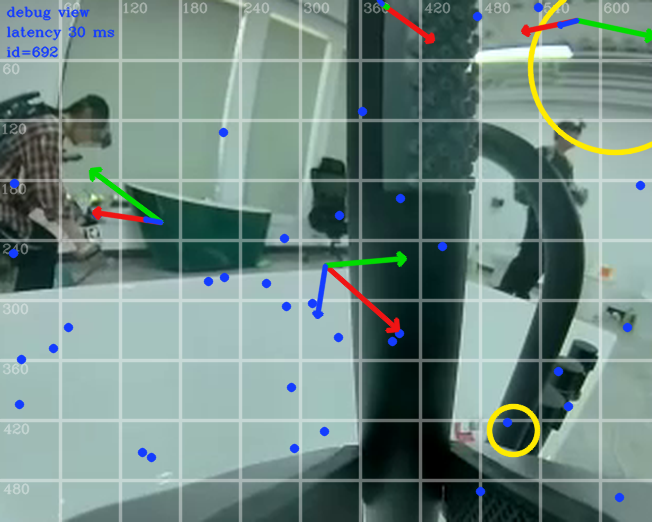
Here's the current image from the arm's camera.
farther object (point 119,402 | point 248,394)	Point 248,394
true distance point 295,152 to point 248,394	11 ft
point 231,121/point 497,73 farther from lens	Point 497,73
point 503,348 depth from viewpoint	3 ft
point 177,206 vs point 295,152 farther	Point 295,152
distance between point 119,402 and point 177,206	7 ft
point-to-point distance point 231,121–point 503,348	10 ft
